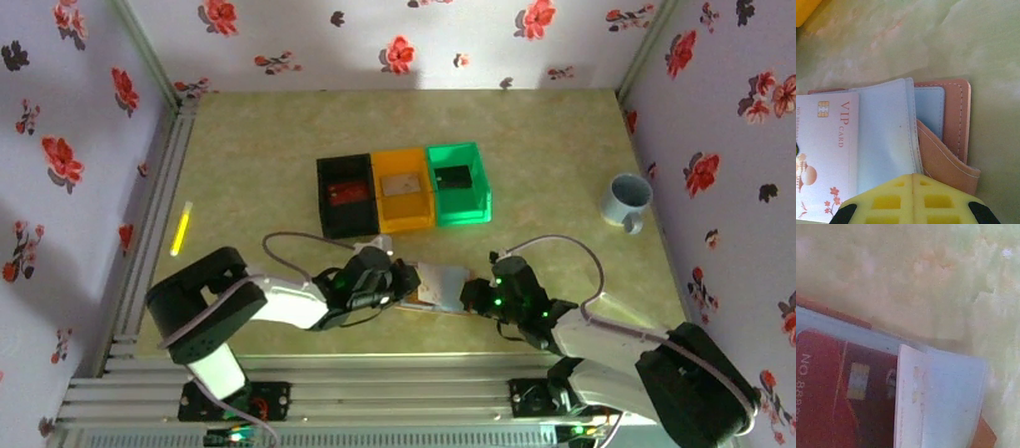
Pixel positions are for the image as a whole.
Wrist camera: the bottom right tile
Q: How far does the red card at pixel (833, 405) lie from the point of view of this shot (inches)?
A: about 4.1 inches
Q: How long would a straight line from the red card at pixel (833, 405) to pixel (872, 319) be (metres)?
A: about 0.039 metres
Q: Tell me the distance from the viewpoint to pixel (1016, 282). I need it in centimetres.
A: about 25.1 centimetres
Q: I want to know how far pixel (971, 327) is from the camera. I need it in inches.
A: about 7.8 inches
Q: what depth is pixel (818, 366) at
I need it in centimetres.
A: about 9.9 centimetres
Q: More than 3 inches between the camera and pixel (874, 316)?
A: yes
